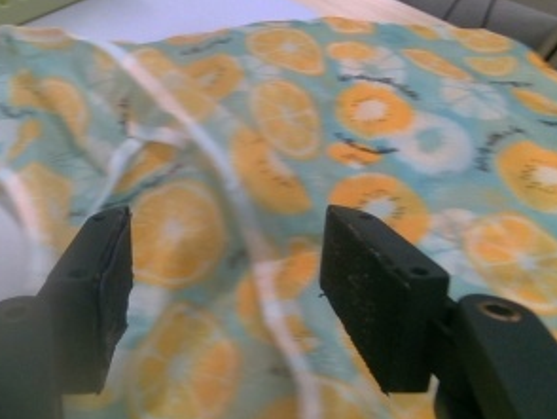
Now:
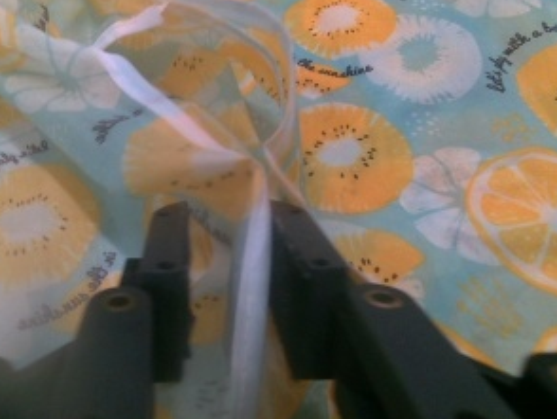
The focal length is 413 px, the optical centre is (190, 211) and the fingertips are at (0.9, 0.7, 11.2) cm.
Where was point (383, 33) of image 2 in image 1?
[404, 123]
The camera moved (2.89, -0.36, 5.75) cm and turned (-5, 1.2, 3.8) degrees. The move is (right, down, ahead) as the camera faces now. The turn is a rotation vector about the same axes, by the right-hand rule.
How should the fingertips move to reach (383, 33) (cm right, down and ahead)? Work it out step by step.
Same point in image 1: (404, 123)
Lens distortion: small
Without the rotation = (404, 123) rotated by (5, -1.2, -3.8) degrees = (391, 72)
Shift in y = 72 - 33 = 39 px
Pixels from centre = 72 - 211 = -139 px
Depth = (focal length · move down - pixels from centre · move ahead) / shift = (413 · (-0.36) - (-139) · 5.75) / 39 = (-148.68 - (-799.25)) / 39 = 650.57 / 39 = 16.7 cm
Right of the camera = (x - centre x) · depth / focal length = (383 - 190) · 16.7 / 413 = 7.8 cm
Down from the camera = (y - centre y) · depth / focal length = (33 - 211) · 16.7 / 413 = -7.2 cm
From the fingertips = (right, down, depth) - fingertips = (7.8, -7.2, 16.7) - (0.9, 0.7, 11.2) = (6.9, -7.9, 5.5) cm
Between the fingers? no
